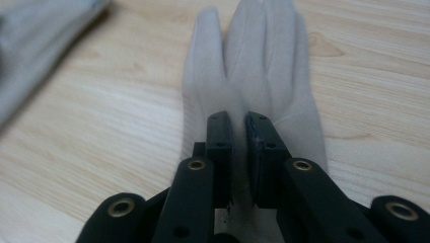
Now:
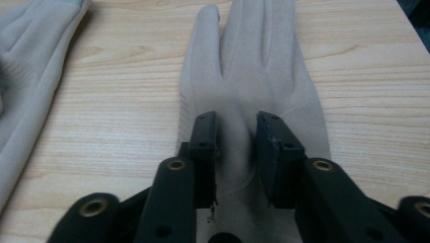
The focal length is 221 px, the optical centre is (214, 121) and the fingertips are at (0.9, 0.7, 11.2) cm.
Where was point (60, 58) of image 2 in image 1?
[53, 55]
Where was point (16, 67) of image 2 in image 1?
[11, 57]
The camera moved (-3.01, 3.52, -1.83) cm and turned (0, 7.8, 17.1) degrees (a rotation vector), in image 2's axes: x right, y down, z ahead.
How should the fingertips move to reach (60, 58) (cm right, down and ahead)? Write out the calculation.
Same point in image 1: (53, 55)
Lens distortion: small
Corrected for the turn = (53, 55) rotated by (0, -7.8, -17.1) degrees = (-13, 108)
Shift in x = -13 - 60 = -73 px
Pixels from centre = -13 - 214 = -227 px
Depth = (focal length * move right - pixels from centre * move ahead) / shift = (221 * (-3.01) - (-227) * (-1.83)) / (-73) = (-665.21 - 415.41) / (-73) = -1080.62 / (-73) = 14.8 cm
Right of the camera = (x - centre x) * depth / focal length = (60 - 214) * 14.8 / 221 = -10.3 cm
Down from the camera = (y - centre y) * depth / focal length = (58 - 121) * 14.8 / 221 = -4.2 cm
Offset = (right, down, depth) - fingertips = (-10.3, -4.2, 14.8) - (0.9, 0.7, 11.2) = (-11.2, -4.9, 3.6) cm
Between the fingers? no
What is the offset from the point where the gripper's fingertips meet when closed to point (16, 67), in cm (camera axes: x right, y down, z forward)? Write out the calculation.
Same point in image 1: (11, 57)
Lens distortion: small
Corrected for the turn = (11, 57) rotated by (0, -7.8, -17.1) degrees = (-65, 124)
Shift in x = -65 - 16 = -81 px
Pixels from centre = -65 - 214 = -279 px
Depth = (focal length * move right - pixels from centre * move ahead) / shift = (221 * (-3.01) - (-279) * (-1.83)) / (-81) = (-665.21 - 510.57) / (-81) = -1175.78 / (-81) = 14.5 cm
Right of the camera = (x - centre x) * depth / focal length = (16 - 214) * 14.5 / 221 = -13.0 cm
Down from the camera = (y - centre y) * depth / focal length = (67 - 121) * 14.5 / 221 = -3.5 cm
Offset = (right, down, depth) - fingertips = (-13.0, -3.5, 14.5) - (0.9, 0.7, 11.2) = (-13.9, -4.2, 3.3) cm
Between the fingers? no
